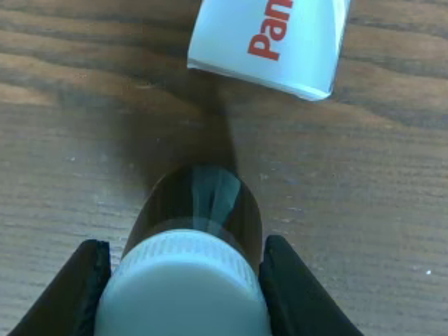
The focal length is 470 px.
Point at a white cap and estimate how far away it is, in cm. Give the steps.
Position in the image: (183, 309)
Edges: (102, 293), (261, 293)
Apparent span = 261 - 102 = 159 px
Physical span: about 2.5 cm
Depth = focal length * physical span / apparent span = 470 * 2.5 / 159 = 7.4 cm
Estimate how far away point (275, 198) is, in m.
0.182
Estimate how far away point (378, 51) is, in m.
0.185
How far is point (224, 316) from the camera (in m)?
0.072
